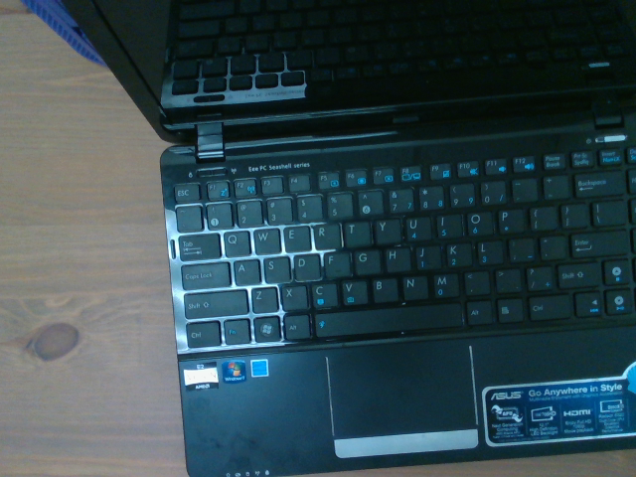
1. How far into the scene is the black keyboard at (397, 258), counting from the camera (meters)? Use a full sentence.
Measured from the camera, the black keyboard at (397, 258) is 0.327 meters away.
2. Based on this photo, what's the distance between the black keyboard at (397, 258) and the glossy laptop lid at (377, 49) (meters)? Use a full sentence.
The actual distance between the black keyboard at (397, 258) and the glossy laptop lid at (377, 49) is close to 0.114 meters.
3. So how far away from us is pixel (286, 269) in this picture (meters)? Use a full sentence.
The distance from the camera to pixel (286, 269) comes out to 0.328 meters.
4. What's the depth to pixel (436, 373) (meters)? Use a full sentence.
By my estimate, pixel (436, 373) is 0.324 meters from the camera.
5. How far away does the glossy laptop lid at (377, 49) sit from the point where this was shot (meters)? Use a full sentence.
The estimated depth of the glossy laptop lid at (377, 49) from the camera is 0.328 meters.
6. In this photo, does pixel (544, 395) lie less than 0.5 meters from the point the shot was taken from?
yep
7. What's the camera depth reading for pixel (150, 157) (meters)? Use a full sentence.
The depth of pixel (150, 157) is 0.376 meters.
